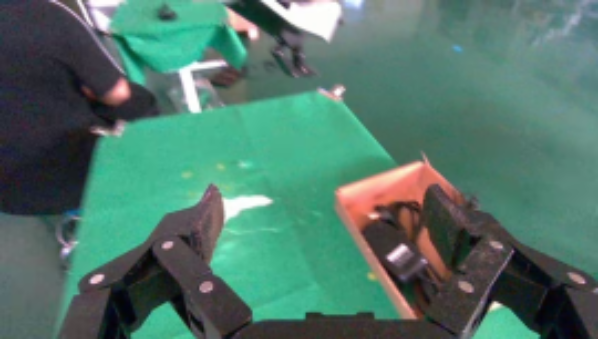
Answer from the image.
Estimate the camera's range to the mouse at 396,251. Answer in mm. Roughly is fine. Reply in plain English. Looking through the camera, the mouse at 396,251 is about 435 mm away.
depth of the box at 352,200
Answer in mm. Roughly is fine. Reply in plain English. Judging by eye, the box at 352,200 is 537 mm from the camera.
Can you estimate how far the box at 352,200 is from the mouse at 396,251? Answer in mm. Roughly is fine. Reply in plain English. From the mouse at 396,251 to the box at 352,200 it is 129 mm.
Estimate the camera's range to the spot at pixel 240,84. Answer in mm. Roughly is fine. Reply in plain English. The spot at pixel 240,84 lies at roughly 2373 mm from the camera.
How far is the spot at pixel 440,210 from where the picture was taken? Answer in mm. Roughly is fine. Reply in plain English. The spot at pixel 440,210 appears at a camera distance of 128 mm.
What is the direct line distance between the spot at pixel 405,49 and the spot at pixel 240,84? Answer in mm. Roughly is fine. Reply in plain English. As the crow flies, the spot at pixel 405,49 to the spot at pixel 240,84 is 1500 mm.
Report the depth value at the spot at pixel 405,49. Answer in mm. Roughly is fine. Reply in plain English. The range from the camera to the spot at pixel 405,49 is 2723 mm.
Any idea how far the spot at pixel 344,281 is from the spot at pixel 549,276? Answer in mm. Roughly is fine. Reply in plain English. A straight line from the spot at pixel 344,281 to the spot at pixel 549,276 would be 384 mm long.
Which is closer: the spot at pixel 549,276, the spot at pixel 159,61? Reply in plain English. Of the spot at pixel 549,276 and the spot at pixel 159,61, nearest the camera position is the spot at pixel 549,276.
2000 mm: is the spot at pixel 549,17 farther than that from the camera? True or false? true
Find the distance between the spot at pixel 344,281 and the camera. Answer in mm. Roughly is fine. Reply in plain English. The depth of the spot at pixel 344,281 is 447 mm.
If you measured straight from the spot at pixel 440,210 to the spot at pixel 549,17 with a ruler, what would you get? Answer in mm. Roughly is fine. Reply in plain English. A straight line from the spot at pixel 440,210 to the spot at pixel 549,17 would be 4298 mm long.
